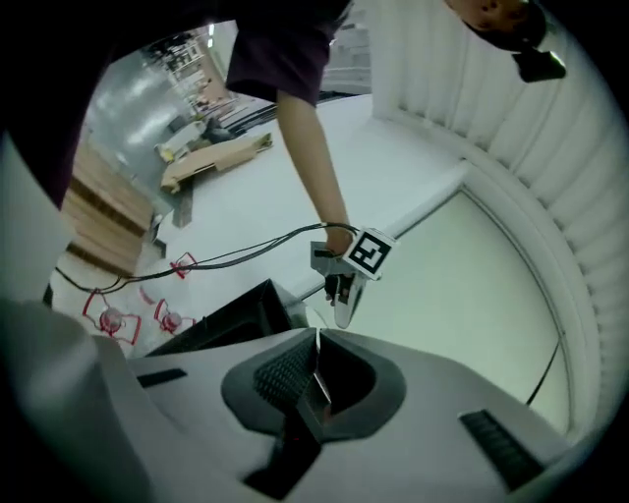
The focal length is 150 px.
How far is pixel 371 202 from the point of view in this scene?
2.624ft

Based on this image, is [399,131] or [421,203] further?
[399,131]

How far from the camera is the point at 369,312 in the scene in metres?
0.775

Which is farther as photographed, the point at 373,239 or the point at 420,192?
the point at 420,192

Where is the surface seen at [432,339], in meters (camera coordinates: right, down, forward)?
(0.678, 0.517, 0.647)

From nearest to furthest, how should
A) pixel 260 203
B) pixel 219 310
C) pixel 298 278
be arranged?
pixel 219 310 < pixel 298 278 < pixel 260 203

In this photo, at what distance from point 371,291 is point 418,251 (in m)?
0.408

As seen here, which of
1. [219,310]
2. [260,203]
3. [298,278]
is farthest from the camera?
[260,203]

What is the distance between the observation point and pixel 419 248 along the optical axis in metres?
0.850

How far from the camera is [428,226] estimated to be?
891mm

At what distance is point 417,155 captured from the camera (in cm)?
92.0

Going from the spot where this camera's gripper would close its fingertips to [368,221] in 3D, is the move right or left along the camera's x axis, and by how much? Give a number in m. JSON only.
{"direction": "right", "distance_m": 0.285}

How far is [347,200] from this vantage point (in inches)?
32.78

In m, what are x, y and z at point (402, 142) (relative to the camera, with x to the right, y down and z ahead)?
(0.751, -0.930, 1.009)

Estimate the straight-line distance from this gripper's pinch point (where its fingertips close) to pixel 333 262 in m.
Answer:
0.169

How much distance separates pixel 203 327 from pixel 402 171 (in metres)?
1.221

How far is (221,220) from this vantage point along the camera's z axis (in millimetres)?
838

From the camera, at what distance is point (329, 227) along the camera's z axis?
273 millimetres

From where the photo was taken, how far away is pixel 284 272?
2.257ft

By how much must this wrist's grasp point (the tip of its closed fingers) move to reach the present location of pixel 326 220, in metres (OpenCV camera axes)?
(0.028, -0.109, 0.167)

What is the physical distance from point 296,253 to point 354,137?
1200 mm

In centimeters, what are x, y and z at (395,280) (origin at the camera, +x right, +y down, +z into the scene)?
(47.4, 18.0, 80.9)

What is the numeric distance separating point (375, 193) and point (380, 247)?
2.450 feet

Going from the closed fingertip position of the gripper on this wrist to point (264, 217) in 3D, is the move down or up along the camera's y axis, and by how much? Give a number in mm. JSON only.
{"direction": "up", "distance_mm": 247}

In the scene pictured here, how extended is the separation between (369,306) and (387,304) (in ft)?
0.360

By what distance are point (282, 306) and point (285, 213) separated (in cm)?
76.2

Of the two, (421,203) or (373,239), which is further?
(421,203)
